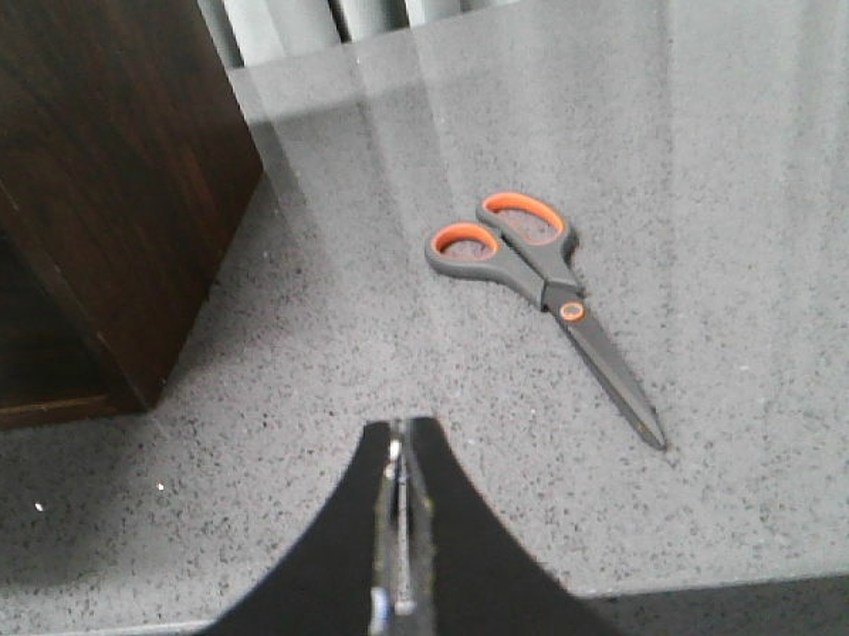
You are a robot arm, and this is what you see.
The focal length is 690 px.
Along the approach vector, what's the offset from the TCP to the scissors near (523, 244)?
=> 10.3 inches forward.
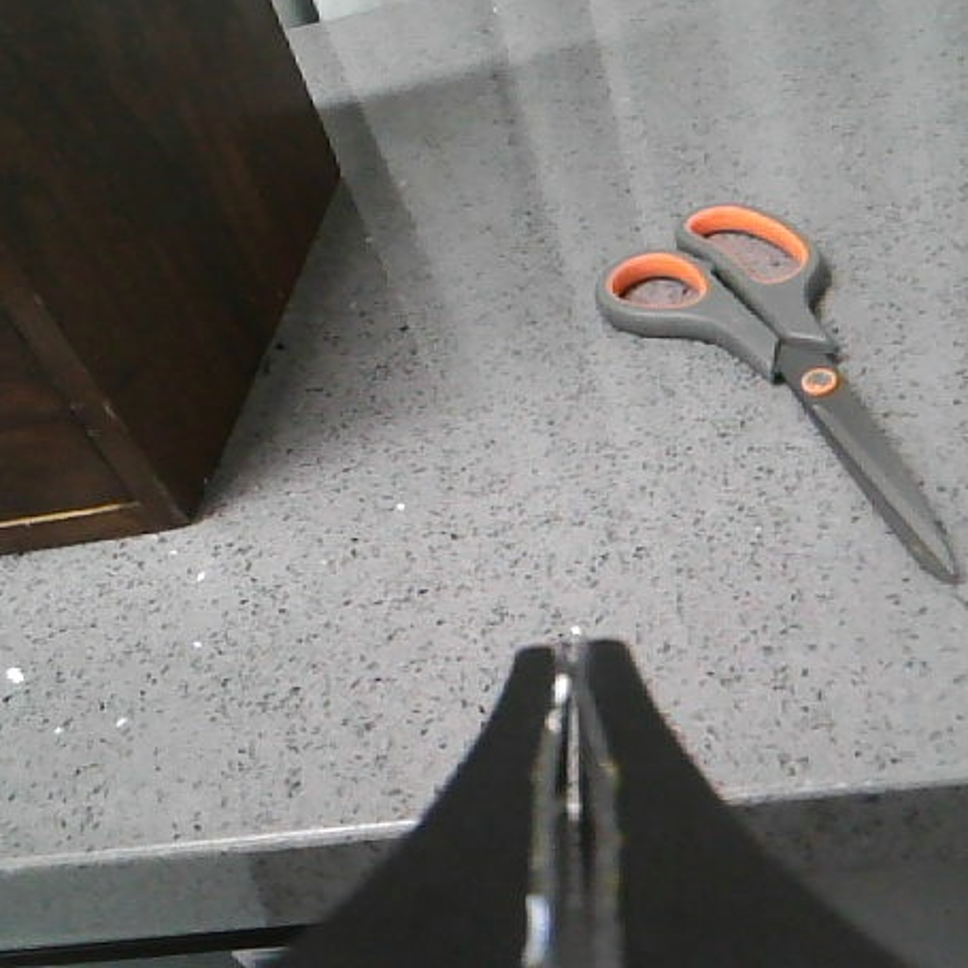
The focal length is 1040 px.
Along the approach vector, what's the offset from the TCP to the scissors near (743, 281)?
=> 10.6 inches forward.
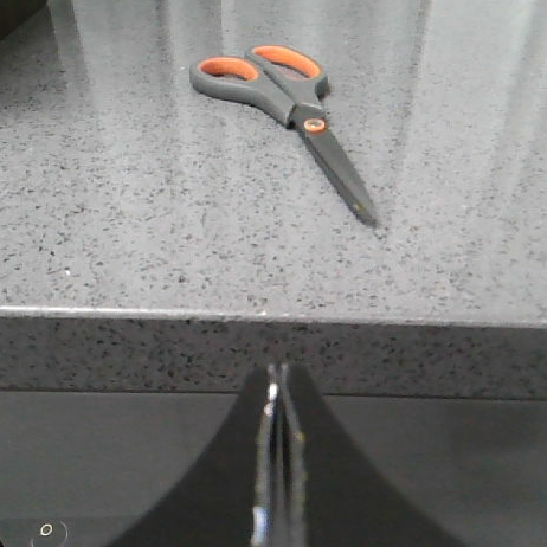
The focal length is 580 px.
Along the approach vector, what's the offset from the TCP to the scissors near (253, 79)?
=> 10.0 inches forward.
